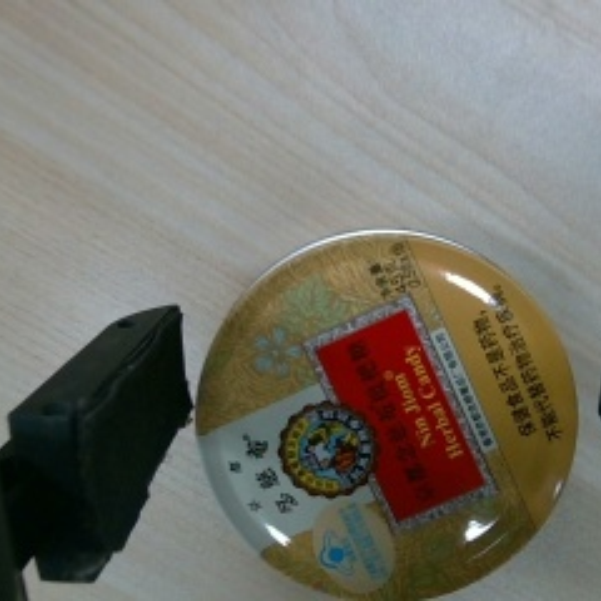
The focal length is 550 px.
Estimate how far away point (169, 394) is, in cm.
8.5
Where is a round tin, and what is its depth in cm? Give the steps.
Location: (386, 409)
Opposite edges: (256, 549), (518, 286)
Apparent span = sqrt((518 - 256)**2 + (549 - 286)**2) = 371 px
True span ~ 6.8 cm
Depth = focal length * true span / apparent span = 550 * 6.8 / 371 = 10.1 cm
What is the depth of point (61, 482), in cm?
6.2
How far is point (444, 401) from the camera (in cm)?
9.7
